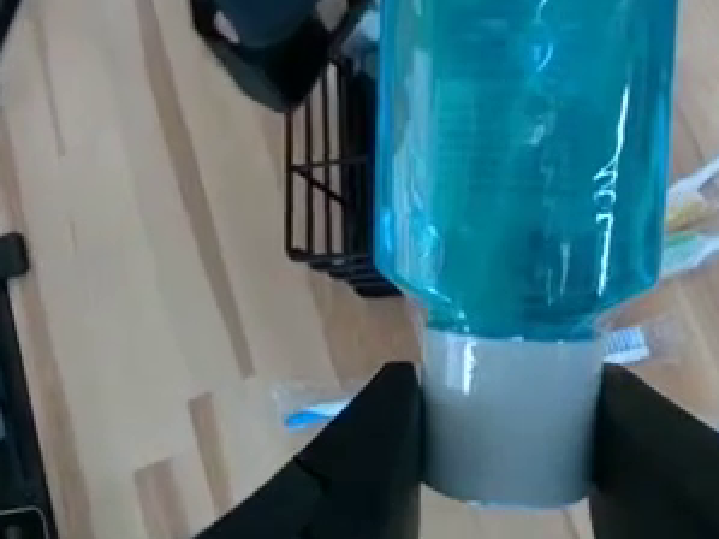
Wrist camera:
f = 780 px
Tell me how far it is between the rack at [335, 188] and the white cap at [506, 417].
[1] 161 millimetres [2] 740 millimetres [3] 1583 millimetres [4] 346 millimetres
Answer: 4
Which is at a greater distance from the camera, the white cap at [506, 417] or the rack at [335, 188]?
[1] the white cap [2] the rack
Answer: 2
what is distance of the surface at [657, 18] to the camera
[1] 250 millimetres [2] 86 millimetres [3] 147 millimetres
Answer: 2
